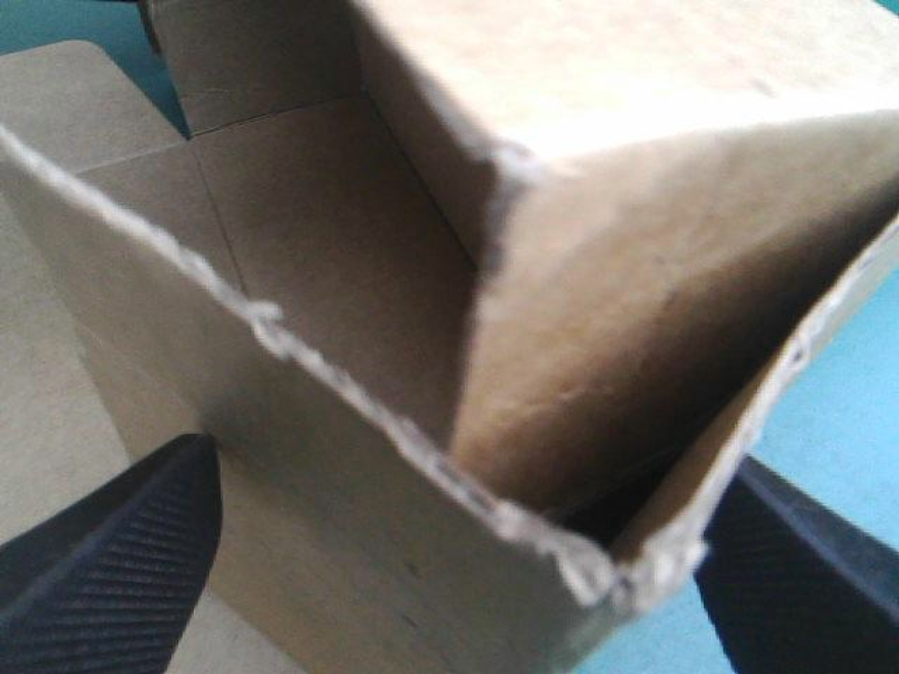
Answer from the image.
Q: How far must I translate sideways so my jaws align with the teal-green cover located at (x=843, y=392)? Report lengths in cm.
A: 15.7 to the right
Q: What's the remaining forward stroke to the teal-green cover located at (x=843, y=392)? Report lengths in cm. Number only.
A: 14.7
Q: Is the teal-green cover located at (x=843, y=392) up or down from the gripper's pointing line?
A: down
